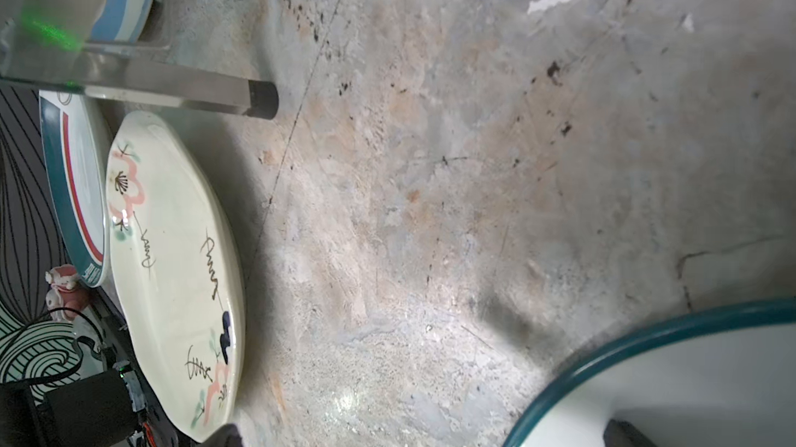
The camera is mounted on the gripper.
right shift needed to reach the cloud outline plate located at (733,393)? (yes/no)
Yes
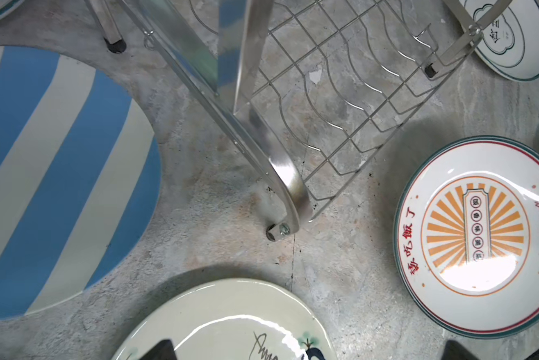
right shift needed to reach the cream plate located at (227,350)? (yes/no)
No
